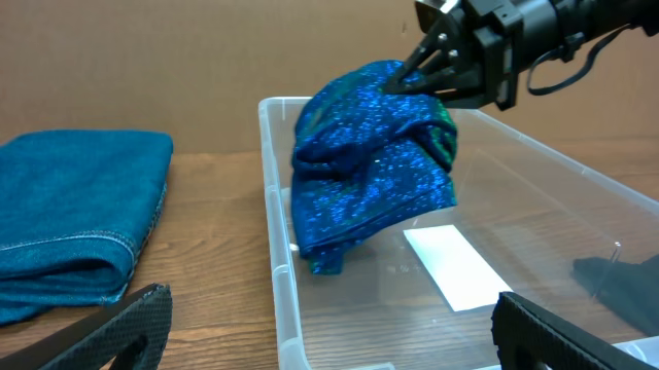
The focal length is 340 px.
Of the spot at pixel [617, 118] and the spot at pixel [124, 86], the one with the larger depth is the spot at pixel [617, 118].
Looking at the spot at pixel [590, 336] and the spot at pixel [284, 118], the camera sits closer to the spot at pixel [590, 336].
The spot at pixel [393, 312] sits 31 cm from the camera.
